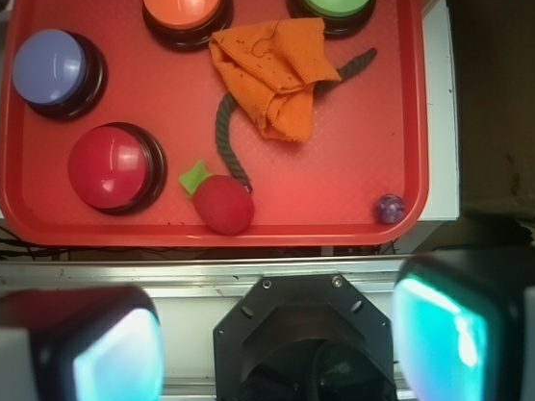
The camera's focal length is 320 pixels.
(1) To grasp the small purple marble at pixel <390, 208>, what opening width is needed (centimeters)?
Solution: Approx. 2.7 centimeters
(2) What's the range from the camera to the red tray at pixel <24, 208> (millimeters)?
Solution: Approx. 302 millimeters
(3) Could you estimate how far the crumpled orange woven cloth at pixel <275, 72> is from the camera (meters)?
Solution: Approx. 0.266 meters
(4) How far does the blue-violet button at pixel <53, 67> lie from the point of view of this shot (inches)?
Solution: Approx. 10.9 inches
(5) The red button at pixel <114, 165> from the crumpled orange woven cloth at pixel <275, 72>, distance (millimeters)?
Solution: Approx. 160 millimeters
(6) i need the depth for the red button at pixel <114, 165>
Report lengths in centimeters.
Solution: Approx. 27.0 centimeters
